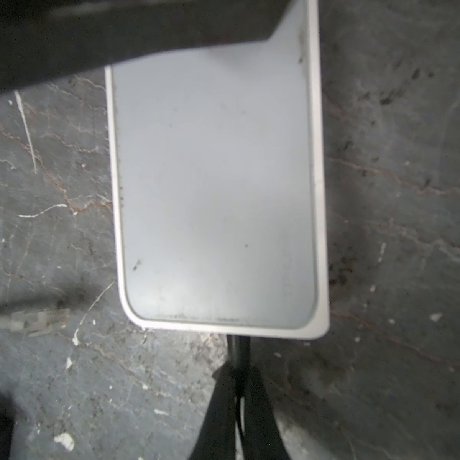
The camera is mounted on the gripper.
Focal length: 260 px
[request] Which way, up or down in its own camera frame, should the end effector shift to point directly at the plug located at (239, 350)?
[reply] up
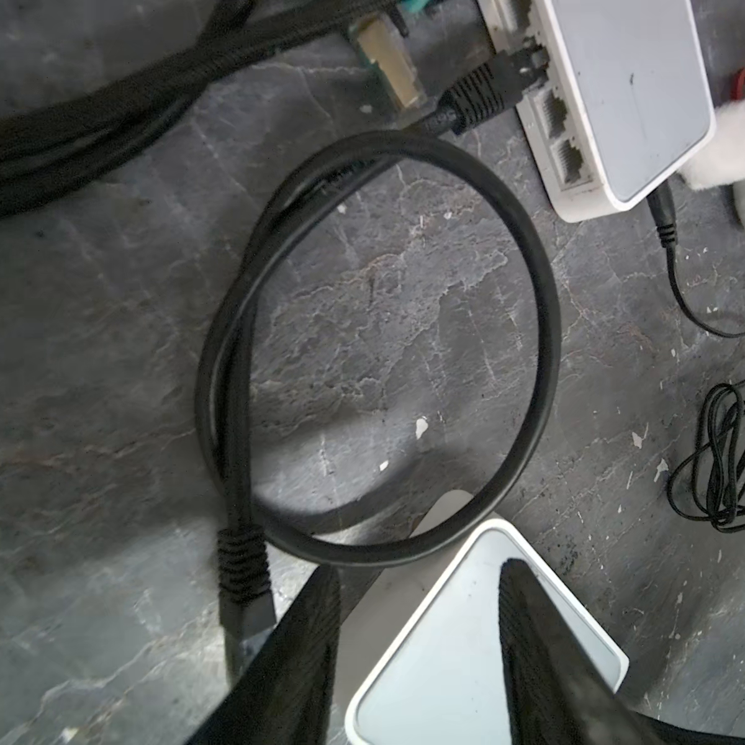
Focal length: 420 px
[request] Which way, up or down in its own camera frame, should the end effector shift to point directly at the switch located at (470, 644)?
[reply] down
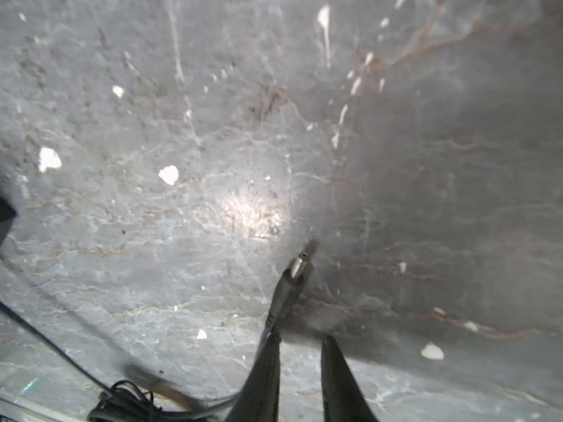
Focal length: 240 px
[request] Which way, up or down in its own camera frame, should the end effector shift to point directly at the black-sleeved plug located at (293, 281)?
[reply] up
